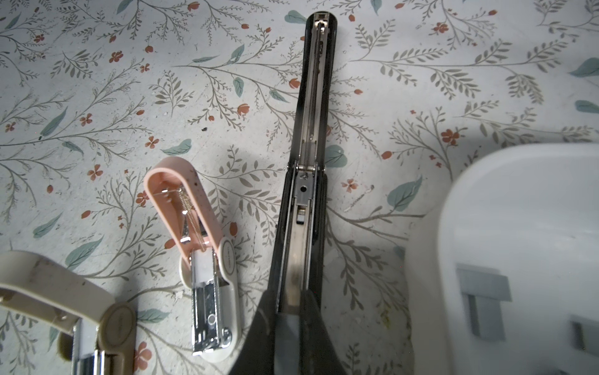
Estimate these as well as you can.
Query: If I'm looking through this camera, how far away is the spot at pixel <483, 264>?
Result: Estimated at 13.0 centimetres.
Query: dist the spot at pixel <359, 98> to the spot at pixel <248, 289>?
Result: About 17.0 centimetres apart.
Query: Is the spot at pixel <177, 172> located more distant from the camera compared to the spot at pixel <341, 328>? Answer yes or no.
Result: No
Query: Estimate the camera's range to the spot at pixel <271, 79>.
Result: I'd estimate 20.3 centimetres.
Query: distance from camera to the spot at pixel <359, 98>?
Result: Looks like 18.5 centimetres.
